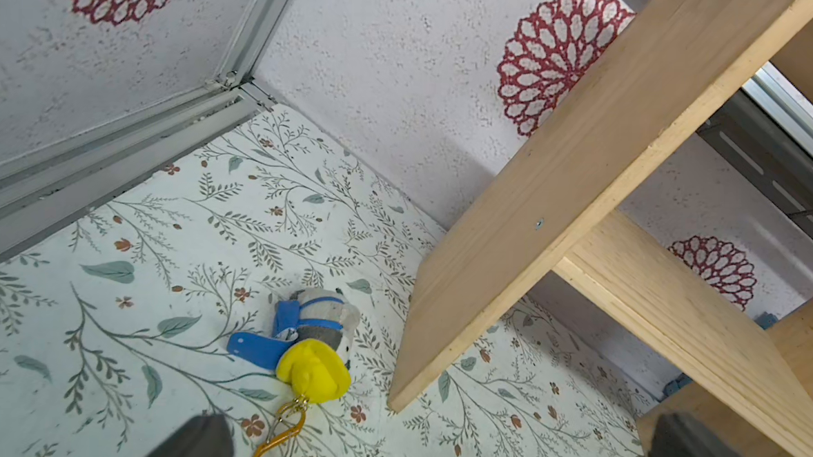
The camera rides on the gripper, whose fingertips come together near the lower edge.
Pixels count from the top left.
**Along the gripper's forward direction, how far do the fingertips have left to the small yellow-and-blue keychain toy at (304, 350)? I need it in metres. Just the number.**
0.200

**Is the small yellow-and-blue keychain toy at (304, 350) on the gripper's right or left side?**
left

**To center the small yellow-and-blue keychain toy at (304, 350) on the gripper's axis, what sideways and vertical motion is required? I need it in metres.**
0.115 to the left / 0.185 down

